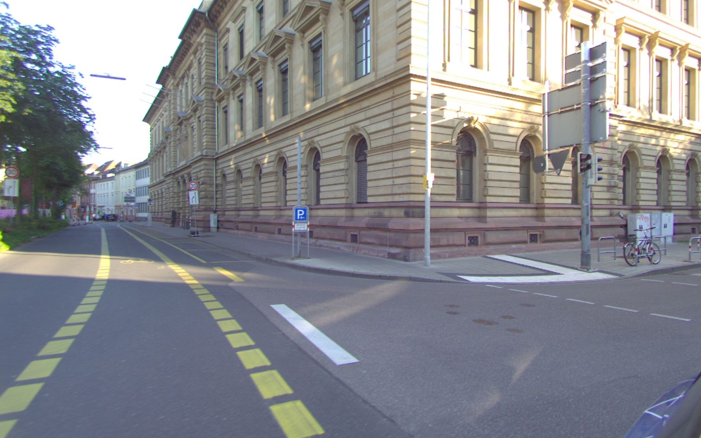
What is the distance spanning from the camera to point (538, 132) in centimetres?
1515

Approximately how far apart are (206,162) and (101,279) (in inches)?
891

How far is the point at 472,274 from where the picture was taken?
10375 millimetres

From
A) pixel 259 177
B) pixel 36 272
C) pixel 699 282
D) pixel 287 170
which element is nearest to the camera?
pixel 699 282

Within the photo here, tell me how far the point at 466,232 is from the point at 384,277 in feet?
14.7

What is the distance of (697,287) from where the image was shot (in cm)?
879

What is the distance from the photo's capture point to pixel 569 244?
52.0ft

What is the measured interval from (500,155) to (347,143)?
562 centimetres

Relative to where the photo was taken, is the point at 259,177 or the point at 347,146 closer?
the point at 347,146

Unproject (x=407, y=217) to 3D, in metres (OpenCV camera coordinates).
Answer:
(1.79, -0.03, 12.53)

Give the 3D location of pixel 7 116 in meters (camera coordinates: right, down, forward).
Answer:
(-14.28, -4.09, 16.02)

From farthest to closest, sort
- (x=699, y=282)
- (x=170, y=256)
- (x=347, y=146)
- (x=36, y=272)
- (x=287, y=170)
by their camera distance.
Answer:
(x=287, y=170), (x=347, y=146), (x=170, y=256), (x=36, y=272), (x=699, y=282)

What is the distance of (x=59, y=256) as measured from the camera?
13660 millimetres

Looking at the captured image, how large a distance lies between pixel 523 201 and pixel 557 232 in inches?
83.5

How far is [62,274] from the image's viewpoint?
9624 millimetres

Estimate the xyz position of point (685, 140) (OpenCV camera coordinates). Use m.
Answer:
(17.37, -3.91, 21.14)

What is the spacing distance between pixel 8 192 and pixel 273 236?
13985 millimetres

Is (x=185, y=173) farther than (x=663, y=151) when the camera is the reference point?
Yes

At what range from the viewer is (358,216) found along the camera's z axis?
15.4 meters

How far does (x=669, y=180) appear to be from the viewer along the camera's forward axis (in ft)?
69.2

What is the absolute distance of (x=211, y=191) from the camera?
100 feet

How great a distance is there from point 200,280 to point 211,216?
21822 millimetres

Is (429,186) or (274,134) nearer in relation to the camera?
(429,186)
